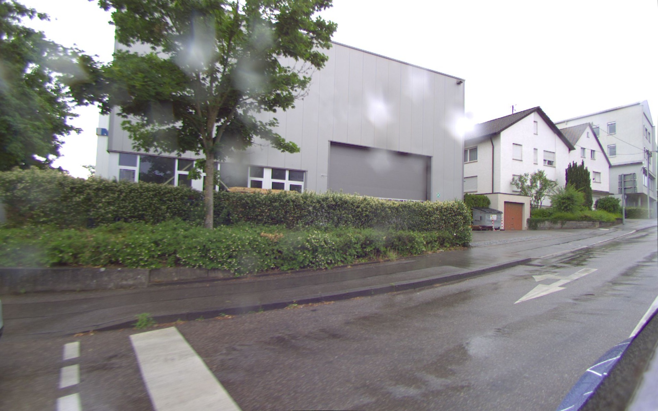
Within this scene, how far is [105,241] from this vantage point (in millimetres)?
6368

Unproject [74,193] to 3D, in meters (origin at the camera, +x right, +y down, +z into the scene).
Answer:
(-5.56, -0.17, 7.57)

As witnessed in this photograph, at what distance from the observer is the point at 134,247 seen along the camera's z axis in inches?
257

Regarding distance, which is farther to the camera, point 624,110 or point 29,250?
point 624,110

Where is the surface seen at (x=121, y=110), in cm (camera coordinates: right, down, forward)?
(-453, -196, 759)

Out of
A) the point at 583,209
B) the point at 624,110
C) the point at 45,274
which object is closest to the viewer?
the point at 45,274

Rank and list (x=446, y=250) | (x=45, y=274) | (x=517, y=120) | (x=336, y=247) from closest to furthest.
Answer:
(x=45, y=274)
(x=336, y=247)
(x=446, y=250)
(x=517, y=120)

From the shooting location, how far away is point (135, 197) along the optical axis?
8.08 metres

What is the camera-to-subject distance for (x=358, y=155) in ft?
71.6

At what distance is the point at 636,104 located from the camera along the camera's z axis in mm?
49015

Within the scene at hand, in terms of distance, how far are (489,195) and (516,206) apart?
273 centimetres

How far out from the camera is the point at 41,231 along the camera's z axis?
700 cm

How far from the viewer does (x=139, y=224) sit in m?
7.74

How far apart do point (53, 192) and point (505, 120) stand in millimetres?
34907

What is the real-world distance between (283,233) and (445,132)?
1961 cm

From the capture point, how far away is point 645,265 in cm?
874

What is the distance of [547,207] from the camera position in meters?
26.8

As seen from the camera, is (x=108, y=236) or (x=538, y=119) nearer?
(x=108, y=236)

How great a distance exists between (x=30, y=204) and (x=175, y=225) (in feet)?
10.6

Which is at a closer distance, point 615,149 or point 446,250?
point 446,250

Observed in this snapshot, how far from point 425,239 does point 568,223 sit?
21.2 m

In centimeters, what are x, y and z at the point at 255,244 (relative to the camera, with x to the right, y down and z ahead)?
(-151, 89, 738)

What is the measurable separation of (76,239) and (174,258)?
6.00ft
